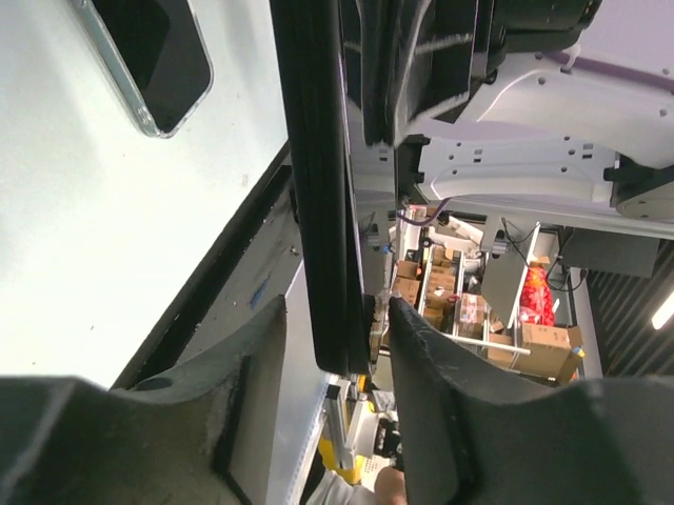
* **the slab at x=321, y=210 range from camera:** 10.3 cm.
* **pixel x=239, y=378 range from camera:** 7.7 cm.
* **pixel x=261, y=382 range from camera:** 9.3 cm.
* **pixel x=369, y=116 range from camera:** 12.1 cm.
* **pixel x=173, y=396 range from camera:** 6.2 cm.
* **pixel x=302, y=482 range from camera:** 75.7 cm.
